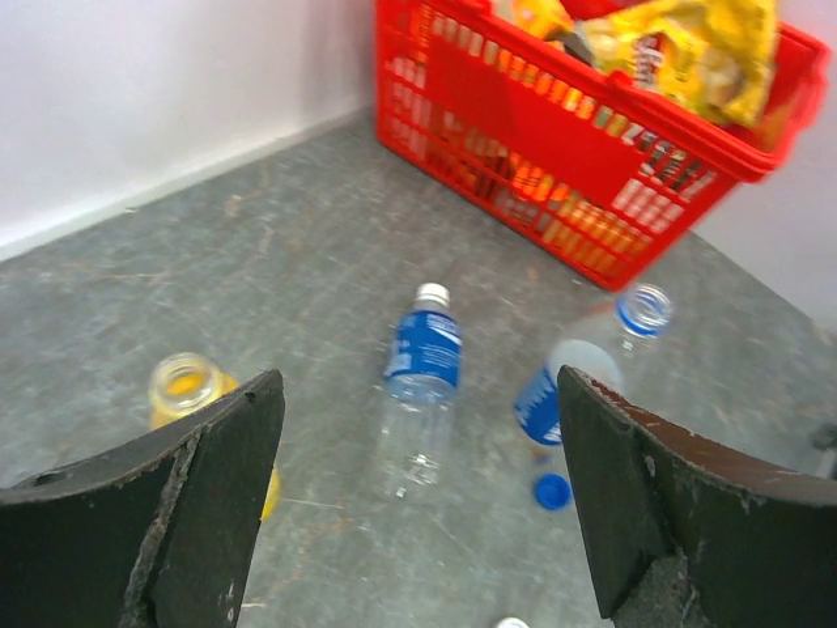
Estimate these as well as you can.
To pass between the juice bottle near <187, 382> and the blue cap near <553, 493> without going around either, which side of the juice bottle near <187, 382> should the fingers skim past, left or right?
right
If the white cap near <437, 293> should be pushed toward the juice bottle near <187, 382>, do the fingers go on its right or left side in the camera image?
right
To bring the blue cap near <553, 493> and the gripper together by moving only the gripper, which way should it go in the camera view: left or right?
right
